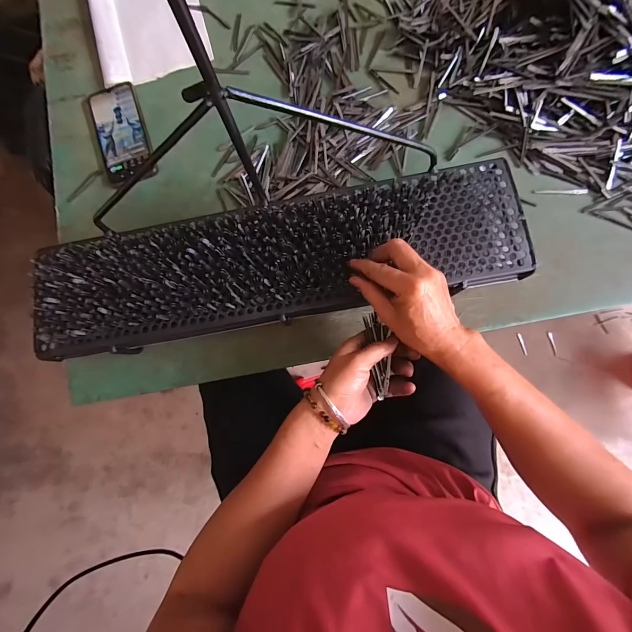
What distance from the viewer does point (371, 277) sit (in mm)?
324

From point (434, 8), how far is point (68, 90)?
588 mm

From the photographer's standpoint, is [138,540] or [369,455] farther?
[138,540]

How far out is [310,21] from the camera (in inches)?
19.48

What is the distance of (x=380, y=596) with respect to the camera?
20.4 cm

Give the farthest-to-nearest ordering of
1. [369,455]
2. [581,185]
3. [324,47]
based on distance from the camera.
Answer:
[324,47], [581,185], [369,455]

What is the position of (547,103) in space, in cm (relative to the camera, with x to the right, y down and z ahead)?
(31.5, -29.0, 43.5)

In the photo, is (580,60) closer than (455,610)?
No

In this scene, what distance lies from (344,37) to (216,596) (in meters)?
0.71

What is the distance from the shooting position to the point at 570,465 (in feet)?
0.90

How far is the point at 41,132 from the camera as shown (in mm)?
500

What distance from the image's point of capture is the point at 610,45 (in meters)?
0.41

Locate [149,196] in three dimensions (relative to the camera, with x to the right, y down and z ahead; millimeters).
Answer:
(-252, -181, 483)

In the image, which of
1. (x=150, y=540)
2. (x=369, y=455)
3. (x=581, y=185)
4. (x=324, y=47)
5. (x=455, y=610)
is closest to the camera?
(x=455, y=610)

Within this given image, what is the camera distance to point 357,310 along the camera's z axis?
1.428 feet

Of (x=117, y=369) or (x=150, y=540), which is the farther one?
(x=150, y=540)

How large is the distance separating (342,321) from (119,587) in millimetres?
1260

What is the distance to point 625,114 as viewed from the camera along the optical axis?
1.364 feet

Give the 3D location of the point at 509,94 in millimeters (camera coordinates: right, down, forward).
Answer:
(266, -304, 437)

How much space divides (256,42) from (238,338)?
471 millimetres

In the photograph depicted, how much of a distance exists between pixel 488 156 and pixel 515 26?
0.18 metres

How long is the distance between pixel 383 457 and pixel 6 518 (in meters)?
1.37

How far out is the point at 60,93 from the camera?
52.1 centimetres
